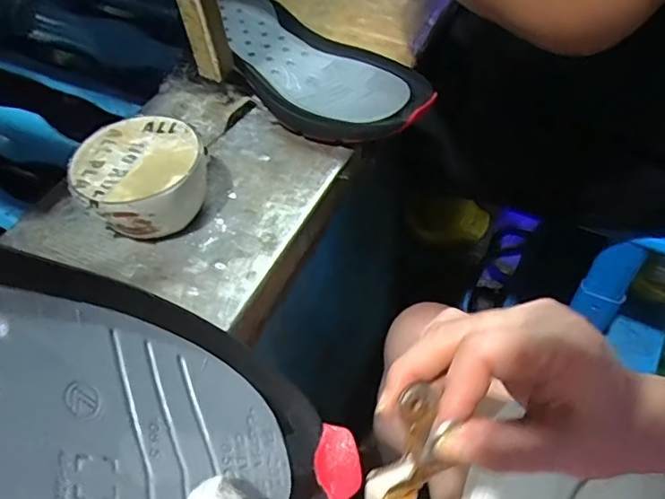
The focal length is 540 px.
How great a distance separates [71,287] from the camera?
0.214 metres

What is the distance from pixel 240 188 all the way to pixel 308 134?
8.9 cm

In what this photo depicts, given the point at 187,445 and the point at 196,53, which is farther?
the point at 196,53

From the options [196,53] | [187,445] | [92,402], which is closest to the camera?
[92,402]

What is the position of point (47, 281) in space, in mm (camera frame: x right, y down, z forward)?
(-109, 12, 206)

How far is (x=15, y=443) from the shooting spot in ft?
0.570

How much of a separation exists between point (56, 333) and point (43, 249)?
307 millimetres

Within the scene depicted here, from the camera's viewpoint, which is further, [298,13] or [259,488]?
[298,13]

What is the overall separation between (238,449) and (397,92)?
0.390 m

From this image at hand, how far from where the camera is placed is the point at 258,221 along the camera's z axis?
472mm

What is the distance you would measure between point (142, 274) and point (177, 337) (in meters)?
0.210

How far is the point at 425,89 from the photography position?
520 millimetres

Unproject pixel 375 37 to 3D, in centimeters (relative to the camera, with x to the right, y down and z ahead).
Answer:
(5.1, -25.3, 64.4)

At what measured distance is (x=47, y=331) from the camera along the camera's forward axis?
0.201 m

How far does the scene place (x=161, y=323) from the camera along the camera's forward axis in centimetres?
24.7

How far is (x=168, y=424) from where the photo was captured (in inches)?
8.89

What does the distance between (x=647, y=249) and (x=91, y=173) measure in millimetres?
574

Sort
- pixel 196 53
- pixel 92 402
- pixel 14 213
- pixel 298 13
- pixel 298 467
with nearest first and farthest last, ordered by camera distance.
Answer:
pixel 92 402, pixel 298 467, pixel 196 53, pixel 14 213, pixel 298 13

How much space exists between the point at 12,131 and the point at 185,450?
60.3 centimetres

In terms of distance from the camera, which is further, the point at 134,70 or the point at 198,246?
the point at 134,70

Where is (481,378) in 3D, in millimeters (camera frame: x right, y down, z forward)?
(60, 51, 216)

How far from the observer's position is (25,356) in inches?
7.47

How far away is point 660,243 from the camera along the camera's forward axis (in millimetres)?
588
